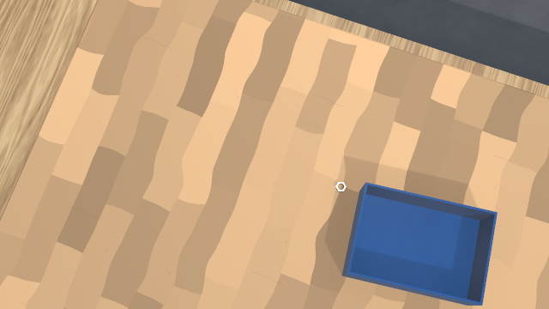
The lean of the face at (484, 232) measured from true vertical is 0 deg.
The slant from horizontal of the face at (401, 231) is 0 deg.
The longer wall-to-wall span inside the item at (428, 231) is 0.13 meters.
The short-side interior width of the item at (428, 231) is 0.09 meters.
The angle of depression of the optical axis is 77 deg.
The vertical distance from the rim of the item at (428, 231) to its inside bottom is 0.05 meters.
